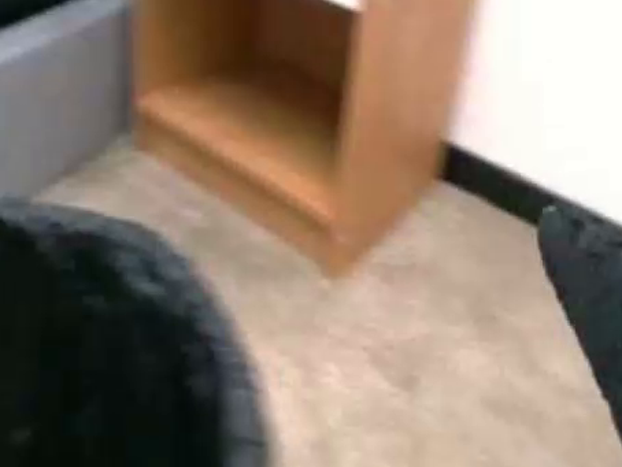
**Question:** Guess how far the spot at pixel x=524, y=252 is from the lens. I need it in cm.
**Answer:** ~100.9 centimetres.

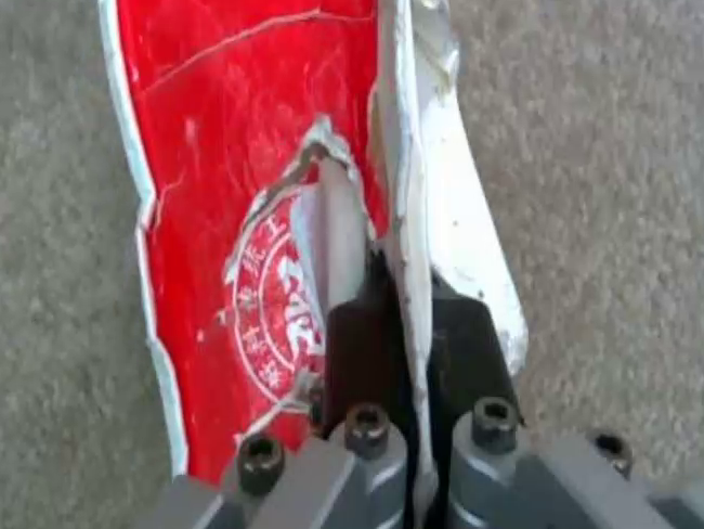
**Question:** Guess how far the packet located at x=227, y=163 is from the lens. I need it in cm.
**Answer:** ~13.9 centimetres.

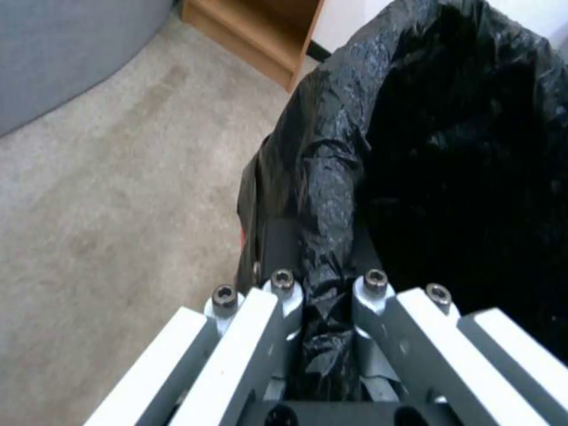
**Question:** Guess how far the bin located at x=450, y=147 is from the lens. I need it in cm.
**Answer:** ~19.6 centimetres.

